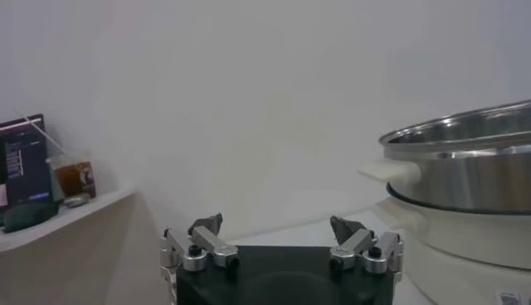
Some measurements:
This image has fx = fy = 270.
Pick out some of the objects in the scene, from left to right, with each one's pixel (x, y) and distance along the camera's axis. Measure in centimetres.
1. brown cup: [73, 172], 67.4 cm
2. small silver object: [75, 200], 60.5 cm
3. white electric cooker: [459, 186], 26.9 cm
4. stainless steel steamer pot: [479, 161], 25.3 cm

